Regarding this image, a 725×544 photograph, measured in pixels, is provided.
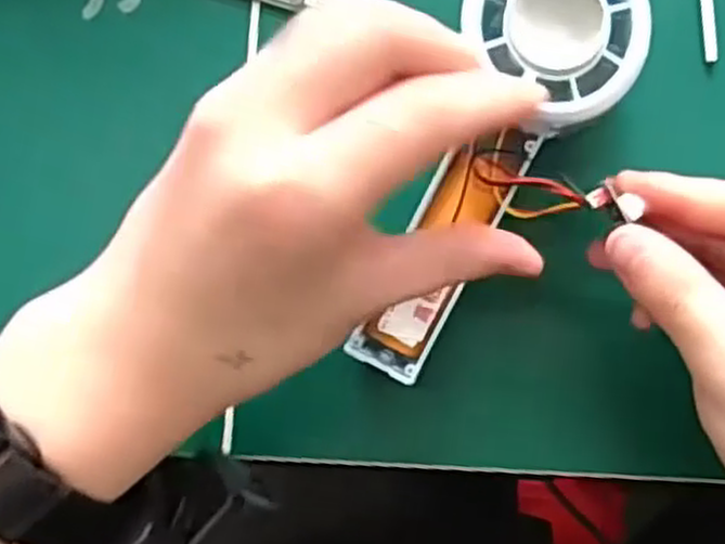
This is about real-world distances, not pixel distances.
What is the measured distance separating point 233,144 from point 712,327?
5.42 inches

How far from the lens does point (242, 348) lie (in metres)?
0.234

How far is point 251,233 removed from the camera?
0.208 meters

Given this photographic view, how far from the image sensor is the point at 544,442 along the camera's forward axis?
292 millimetres

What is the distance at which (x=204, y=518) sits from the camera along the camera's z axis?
0.262m

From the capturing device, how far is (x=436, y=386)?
30.2 centimetres

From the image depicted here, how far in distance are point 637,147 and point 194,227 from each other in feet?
0.557

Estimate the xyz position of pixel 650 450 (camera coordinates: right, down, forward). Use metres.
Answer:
(0.102, 0.064, 0.280)

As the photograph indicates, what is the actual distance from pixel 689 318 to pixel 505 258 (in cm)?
5.7

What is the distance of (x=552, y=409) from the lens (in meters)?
0.293

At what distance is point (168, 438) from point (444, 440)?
100 millimetres

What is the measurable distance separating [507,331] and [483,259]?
0.209 feet

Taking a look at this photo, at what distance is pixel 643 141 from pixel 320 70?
0.480 ft

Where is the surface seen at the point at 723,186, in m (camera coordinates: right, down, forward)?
(0.108, -0.026, 0.237)

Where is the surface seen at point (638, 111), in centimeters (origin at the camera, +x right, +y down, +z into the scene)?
(10.4, -6.1, 30.4)

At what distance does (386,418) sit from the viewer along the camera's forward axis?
30.6 cm

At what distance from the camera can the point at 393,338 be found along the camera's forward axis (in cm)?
28.3

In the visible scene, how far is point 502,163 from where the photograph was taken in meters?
0.275

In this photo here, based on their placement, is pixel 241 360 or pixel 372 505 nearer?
pixel 241 360
